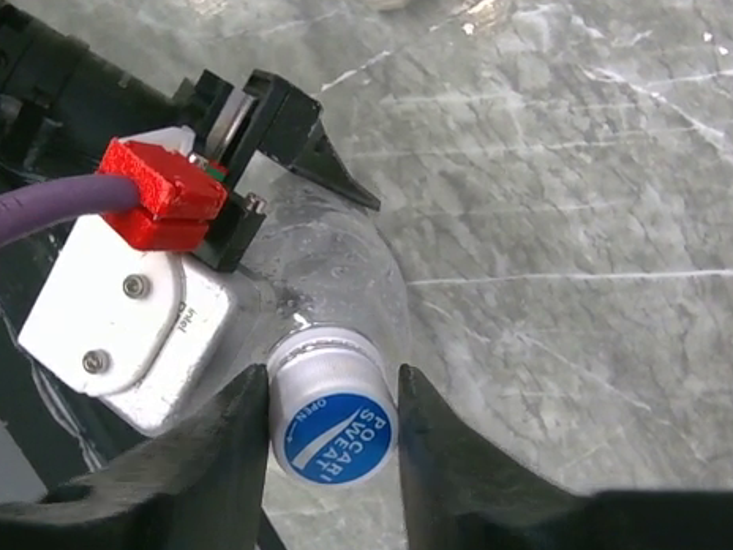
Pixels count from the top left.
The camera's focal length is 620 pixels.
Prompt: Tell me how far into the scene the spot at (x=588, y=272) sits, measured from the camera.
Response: 36.1 cm.

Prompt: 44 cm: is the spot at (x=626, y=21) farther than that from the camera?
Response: No.

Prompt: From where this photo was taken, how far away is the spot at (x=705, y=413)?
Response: 37.1 cm.

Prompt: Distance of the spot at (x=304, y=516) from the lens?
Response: 42.8 cm.

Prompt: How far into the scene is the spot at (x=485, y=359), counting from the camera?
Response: 38.2 cm.

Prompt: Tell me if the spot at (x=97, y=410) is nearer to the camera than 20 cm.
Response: No.

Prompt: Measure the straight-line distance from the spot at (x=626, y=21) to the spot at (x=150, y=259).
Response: 29.6 cm.

